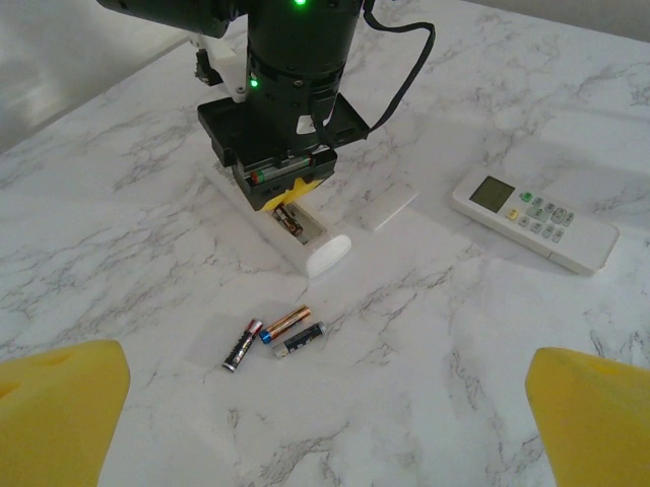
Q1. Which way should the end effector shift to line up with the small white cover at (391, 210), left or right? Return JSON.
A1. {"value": "right"}

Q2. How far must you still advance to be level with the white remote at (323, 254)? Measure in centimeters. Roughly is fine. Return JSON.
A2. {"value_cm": 21}

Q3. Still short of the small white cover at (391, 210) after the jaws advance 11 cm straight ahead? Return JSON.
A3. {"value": true}

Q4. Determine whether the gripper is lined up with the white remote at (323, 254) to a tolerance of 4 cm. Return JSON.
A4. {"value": false}

